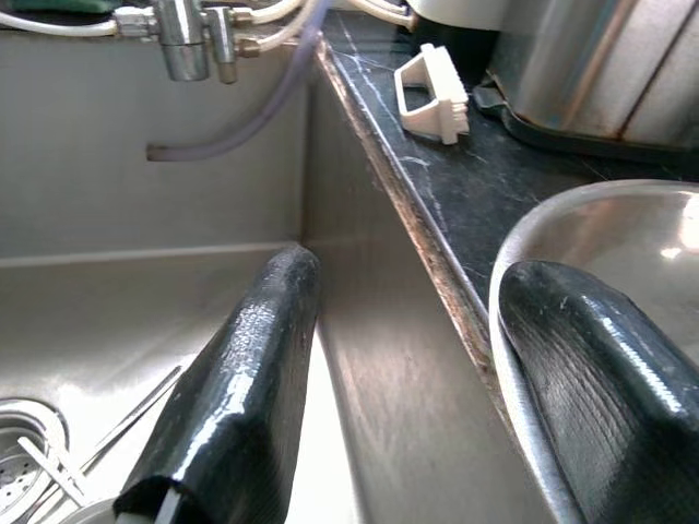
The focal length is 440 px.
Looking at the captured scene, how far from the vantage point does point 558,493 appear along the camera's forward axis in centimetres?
7.4

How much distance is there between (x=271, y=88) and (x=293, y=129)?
0.041 meters

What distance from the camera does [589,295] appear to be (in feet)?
0.250

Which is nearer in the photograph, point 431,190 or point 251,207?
point 431,190

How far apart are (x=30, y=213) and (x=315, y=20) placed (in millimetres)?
313

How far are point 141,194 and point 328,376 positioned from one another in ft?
0.803

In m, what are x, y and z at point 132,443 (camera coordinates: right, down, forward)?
(-0.168, 0.143, 0.330)

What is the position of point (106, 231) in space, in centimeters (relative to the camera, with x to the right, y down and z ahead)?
(-24.5, -2.5, 43.1)

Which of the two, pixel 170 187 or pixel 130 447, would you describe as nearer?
pixel 130 447

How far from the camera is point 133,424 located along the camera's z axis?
1.115 ft

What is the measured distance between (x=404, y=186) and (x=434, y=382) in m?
0.086

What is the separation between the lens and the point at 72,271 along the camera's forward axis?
43.4 centimetres

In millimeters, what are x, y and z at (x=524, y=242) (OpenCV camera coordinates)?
(50, -4, 126)

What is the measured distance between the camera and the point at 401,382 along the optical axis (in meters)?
0.211

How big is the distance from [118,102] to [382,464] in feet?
1.111

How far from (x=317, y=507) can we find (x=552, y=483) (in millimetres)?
276

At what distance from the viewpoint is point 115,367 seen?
37.1 centimetres

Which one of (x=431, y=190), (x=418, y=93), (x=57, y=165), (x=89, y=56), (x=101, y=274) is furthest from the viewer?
(x=101, y=274)

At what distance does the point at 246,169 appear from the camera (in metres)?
0.418

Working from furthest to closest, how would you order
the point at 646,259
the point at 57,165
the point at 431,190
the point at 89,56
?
the point at 57,165, the point at 89,56, the point at 431,190, the point at 646,259

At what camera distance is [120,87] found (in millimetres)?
345

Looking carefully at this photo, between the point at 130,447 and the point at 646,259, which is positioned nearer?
the point at 646,259

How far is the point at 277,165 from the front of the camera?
0.420 metres
